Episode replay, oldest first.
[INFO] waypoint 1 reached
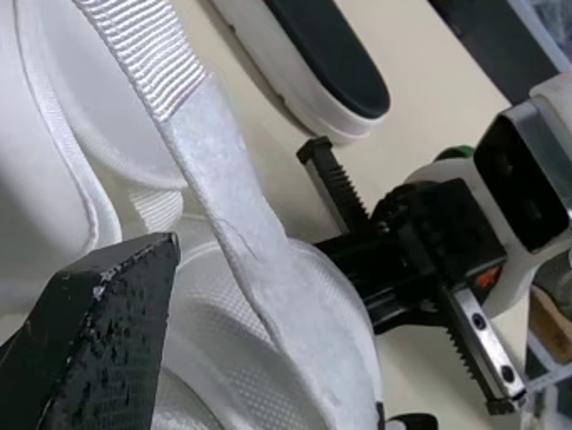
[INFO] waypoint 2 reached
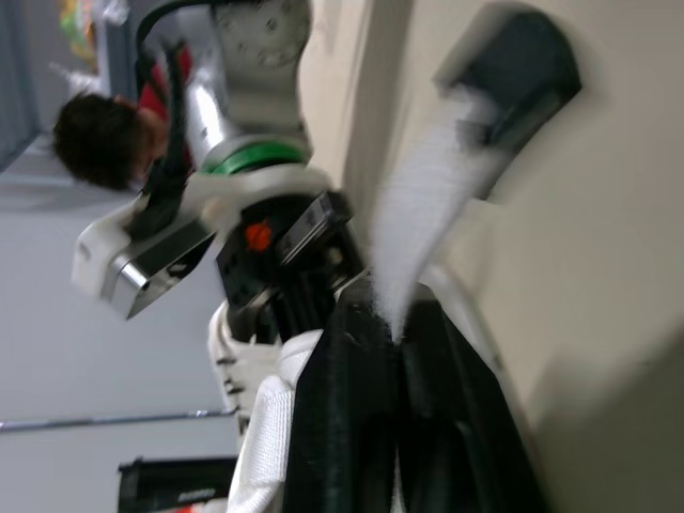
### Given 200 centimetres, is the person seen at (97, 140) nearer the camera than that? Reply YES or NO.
YES

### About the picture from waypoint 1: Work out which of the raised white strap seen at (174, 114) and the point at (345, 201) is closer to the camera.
Between the raised white strap seen at (174, 114) and the point at (345, 201), the one closer to the camera is the raised white strap seen at (174, 114).

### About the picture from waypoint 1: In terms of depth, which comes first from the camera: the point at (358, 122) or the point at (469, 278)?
In the comparison between the point at (358, 122) and the point at (469, 278), the closer to the camera is the point at (469, 278).

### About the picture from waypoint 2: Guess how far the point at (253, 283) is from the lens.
From where the picture was taken, the point at (253, 283) is about 18 centimetres away.

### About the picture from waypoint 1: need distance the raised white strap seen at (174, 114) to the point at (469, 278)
Measured point to point, the raised white strap seen at (174, 114) and the point at (469, 278) are 15 centimetres apart.

